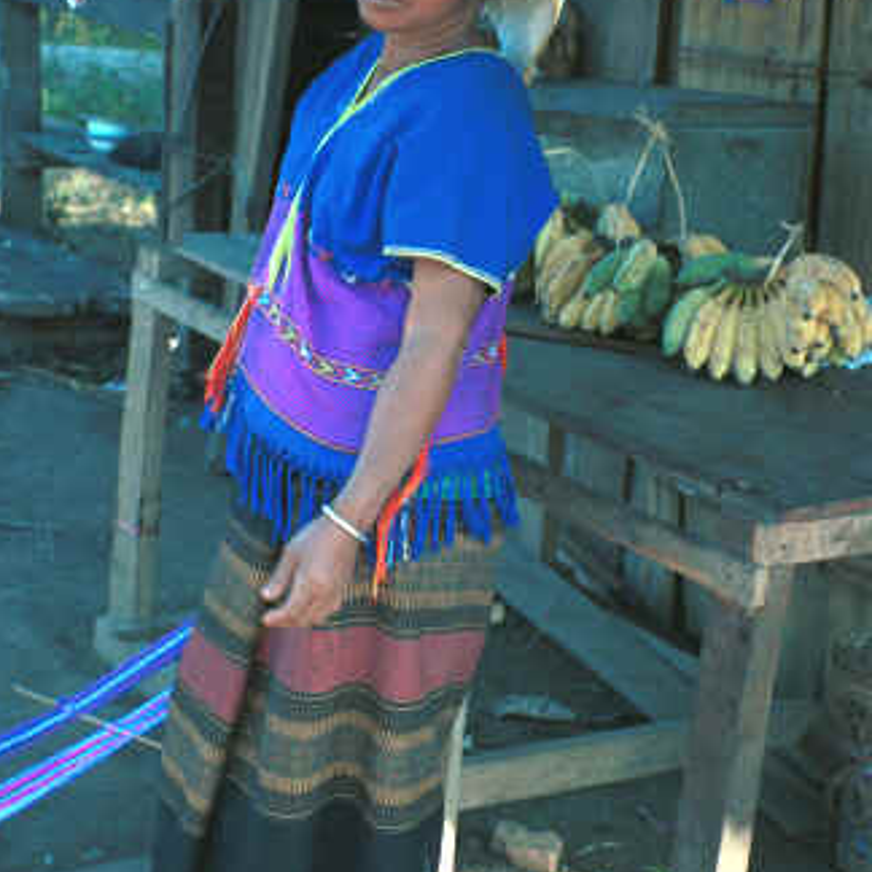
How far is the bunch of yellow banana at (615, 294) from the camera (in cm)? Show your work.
Opposite edges: (561, 305), (669, 304)
Physical size: about 22.1 cm
Size in pixels = sqrt((669 - 561)^2 + (305 - 304)^2) = 108 px
Focal length: about 1480 px
Distance = focal length * physical size / size in pixels = 1480 * 22.1 / 108 = 302.9 cm
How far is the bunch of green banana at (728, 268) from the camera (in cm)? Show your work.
Opposite edges: (678, 271), (767, 264)
Physical size: about 18.0 cm
Size in pixels = sqrt((767 - 678)^2 + (271 - 264)^2) = 89 px
Distance = focal length * physical size / size in pixels = 1480 * 18.0 / 89 = 299.3 cm
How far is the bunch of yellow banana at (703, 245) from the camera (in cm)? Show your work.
Opposite edges: (680, 253), (727, 247)
Physical size: about 10.1 cm
Size in pixels = sqrt((727 - 680)^2 + (253 - 247)^2) = 47 px
Distance = focal length * physical size / size in pixels = 1480 * 10.1 / 47 = 318.0 cm
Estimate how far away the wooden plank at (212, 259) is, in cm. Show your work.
Opposite edges: (175, 251), (255, 260)
Physical size: about 19.8 cm
Size in pixels = sqrt((255 - 175)^2 + (260 - 251)^2) = 81 px
Distance = focal length * physical size / size in pixels = 1480 * 19.8 / 81 = 361.8 cm
